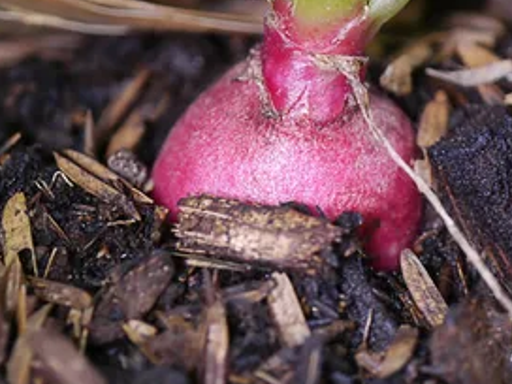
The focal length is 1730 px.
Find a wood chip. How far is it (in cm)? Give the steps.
Location: (253, 234)
Edges: (177, 224), (334, 243)
Apparent span = sqrt((334 - 177)^2 + (243 - 224)^2) = 158 px
True span: about 1.7 cm
Distance = focal length * true span / apparent span = 1730 * 1.7 / 158 = 18.6 cm
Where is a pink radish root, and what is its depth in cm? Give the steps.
Location: (298, 136)
Edges: (192, 104), (415, 185)
Apparent span = sqrt((415 - 192)^2 + (185 - 104)^2) = 237 px
True span: about 2.7 cm
Distance = focal length * true span / apparent span = 1730 * 2.7 / 237 = 19.7 cm
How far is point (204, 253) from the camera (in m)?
0.190
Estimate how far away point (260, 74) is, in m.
0.202
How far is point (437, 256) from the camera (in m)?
0.197
